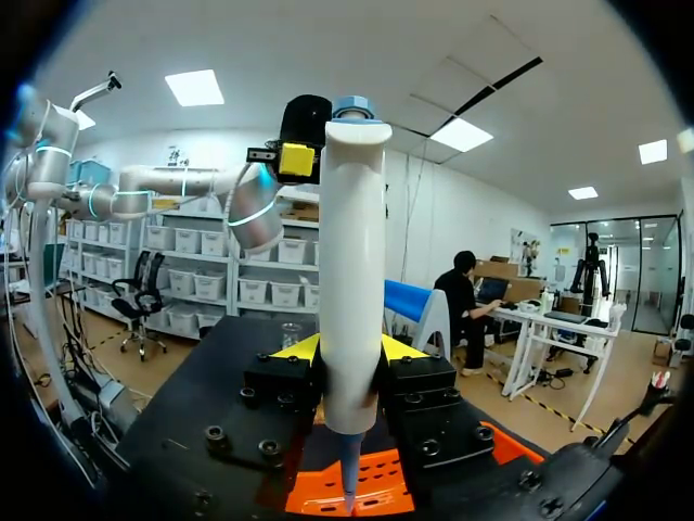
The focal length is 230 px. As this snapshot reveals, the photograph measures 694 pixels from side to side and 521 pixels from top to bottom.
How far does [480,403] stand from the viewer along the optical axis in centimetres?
131.6

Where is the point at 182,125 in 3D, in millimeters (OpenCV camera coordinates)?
(-2292, -1735, 2101)

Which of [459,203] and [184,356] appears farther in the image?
[459,203]

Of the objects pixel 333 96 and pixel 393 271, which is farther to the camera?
pixel 393 271

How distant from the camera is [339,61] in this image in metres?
1.375

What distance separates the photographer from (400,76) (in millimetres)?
1491

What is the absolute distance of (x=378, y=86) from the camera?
1.680 m

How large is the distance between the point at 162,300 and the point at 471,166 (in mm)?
4654

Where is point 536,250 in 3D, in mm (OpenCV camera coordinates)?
(4153, -69, 3914)

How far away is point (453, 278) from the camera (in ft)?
5.760

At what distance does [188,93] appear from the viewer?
58.77 inches

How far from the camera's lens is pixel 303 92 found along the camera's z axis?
183.4cm

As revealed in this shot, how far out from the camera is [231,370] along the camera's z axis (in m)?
0.476

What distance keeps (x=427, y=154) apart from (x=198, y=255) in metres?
3.181

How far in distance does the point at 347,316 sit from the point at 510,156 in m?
3.536

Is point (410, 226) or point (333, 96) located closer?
point (333, 96)

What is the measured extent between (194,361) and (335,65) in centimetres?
211.7

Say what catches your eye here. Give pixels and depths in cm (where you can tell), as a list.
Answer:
- white pipette (354, 270): 8.0 cm
- orange bin (378, 490)
